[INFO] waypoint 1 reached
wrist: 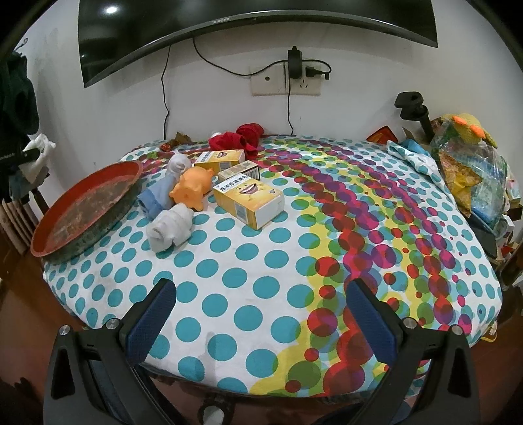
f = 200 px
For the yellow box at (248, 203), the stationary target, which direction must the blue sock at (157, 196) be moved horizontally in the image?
Right

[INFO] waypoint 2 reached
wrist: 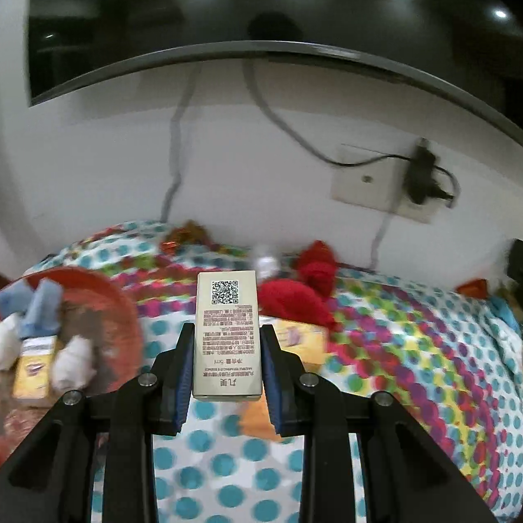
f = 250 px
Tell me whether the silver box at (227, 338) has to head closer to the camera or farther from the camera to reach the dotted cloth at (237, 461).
Farther

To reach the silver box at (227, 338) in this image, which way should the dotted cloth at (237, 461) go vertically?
Up

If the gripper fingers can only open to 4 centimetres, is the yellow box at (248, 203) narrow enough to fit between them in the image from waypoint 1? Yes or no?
No

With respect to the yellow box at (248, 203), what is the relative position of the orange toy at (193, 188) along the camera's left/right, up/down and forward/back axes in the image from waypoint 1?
Left by 7.7 centimetres, up by 2.3 centimetres, forward by 2.5 centimetres

